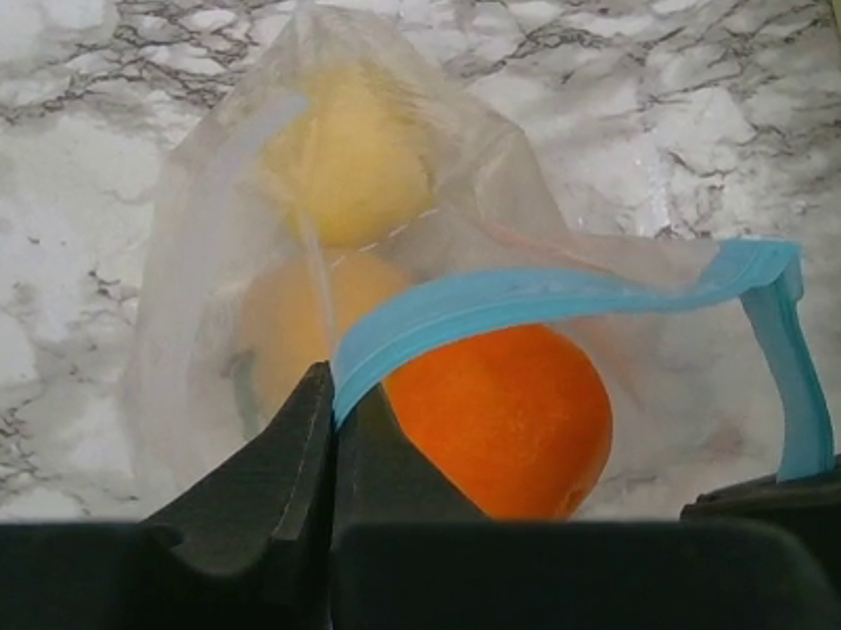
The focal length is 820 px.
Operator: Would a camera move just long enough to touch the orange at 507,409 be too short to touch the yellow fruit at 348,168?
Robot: Yes
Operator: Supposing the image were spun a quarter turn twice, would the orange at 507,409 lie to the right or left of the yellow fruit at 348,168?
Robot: Left
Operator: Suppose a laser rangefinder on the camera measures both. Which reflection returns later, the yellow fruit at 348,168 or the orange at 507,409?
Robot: The yellow fruit
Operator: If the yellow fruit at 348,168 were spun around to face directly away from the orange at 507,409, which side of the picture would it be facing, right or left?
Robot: Left
